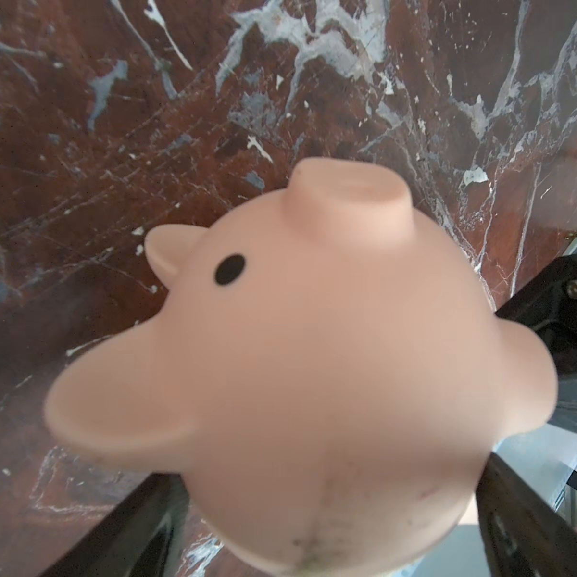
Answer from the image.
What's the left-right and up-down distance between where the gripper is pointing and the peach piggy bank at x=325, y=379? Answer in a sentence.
The end effector points straight at the peach piggy bank at x=325, y=379 after shifting 0.1 cm to the left and 4.7 cm up.
